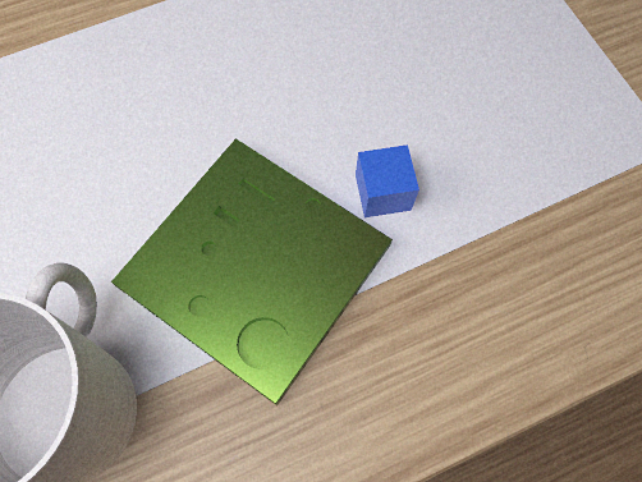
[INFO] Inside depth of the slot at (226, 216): 0.8 centimetres
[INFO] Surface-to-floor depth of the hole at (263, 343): 0.8 centimetres
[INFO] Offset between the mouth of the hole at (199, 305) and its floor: 0.4 centimetres
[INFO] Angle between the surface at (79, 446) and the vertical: 2 degrees
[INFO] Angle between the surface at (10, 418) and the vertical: 90 degrees
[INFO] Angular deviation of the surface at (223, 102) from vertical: 90 degrees
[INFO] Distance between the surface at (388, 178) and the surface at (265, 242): 8.9 centimetres
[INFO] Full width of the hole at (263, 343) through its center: 3.2 centimetres
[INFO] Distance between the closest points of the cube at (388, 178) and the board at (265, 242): 0.7 centimetres
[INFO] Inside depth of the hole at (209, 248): 0.6 centimetres
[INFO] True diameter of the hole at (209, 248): 1.0 centimetres
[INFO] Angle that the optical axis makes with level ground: 70 degrees
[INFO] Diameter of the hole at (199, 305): 1.3 centimetres
